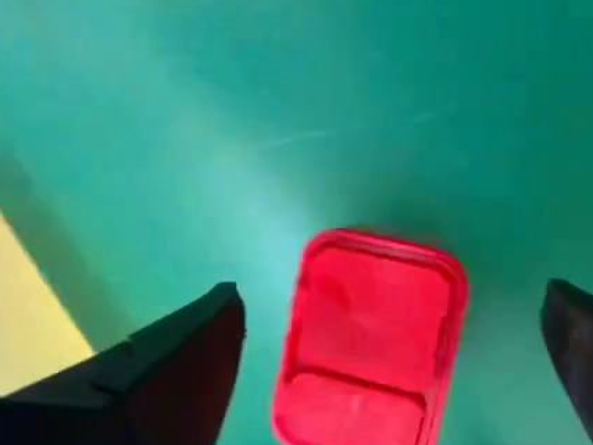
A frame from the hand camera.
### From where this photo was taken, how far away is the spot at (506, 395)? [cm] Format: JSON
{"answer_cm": 19}

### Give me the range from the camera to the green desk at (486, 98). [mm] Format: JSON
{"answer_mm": 192}

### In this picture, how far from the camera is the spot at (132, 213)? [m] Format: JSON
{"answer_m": 0.24}

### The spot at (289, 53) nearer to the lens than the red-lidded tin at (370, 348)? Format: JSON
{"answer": false}

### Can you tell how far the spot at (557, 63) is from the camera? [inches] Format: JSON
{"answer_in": 7}

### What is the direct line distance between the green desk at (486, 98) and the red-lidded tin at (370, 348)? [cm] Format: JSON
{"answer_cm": 13}

